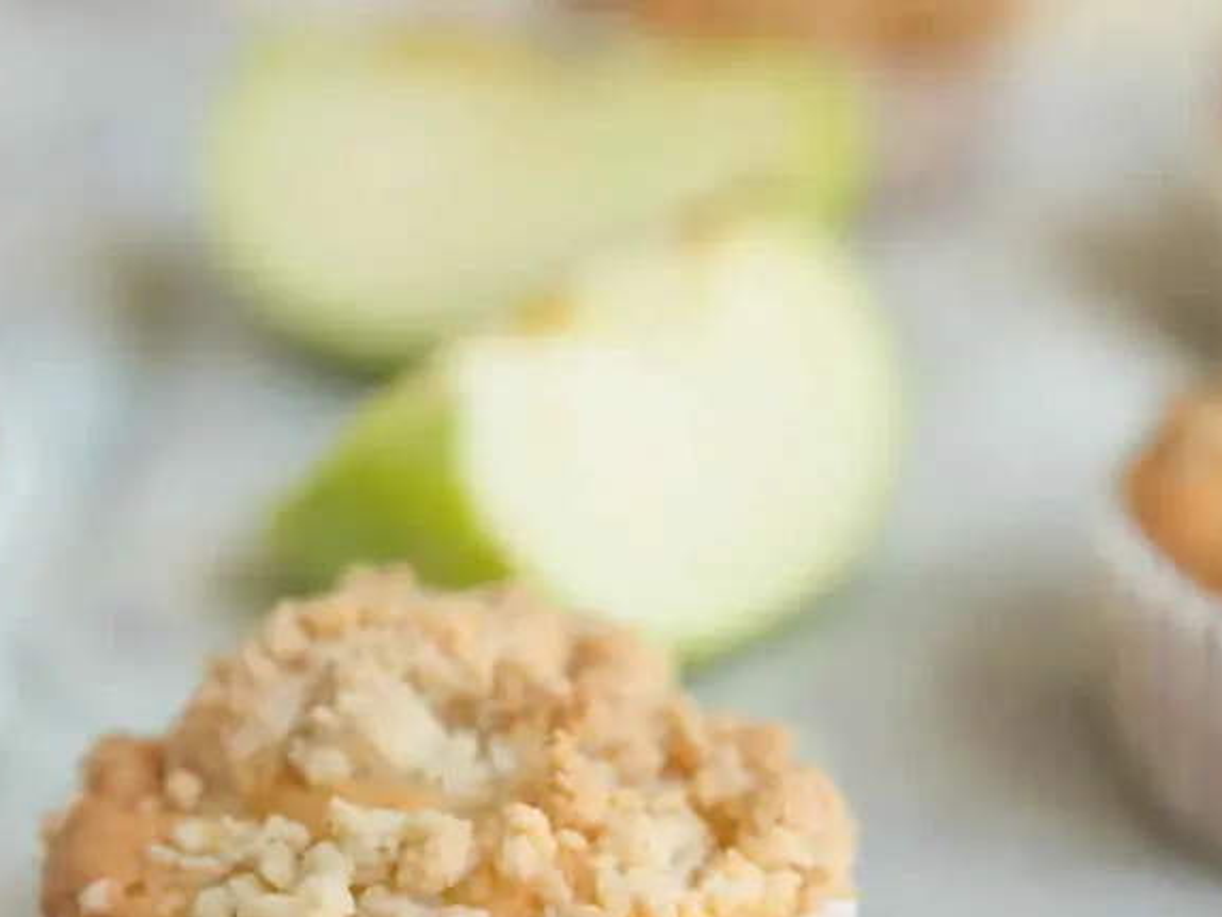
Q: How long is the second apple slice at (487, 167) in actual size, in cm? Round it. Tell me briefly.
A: I make the second apple slice at (487, 167) about 8 cm.
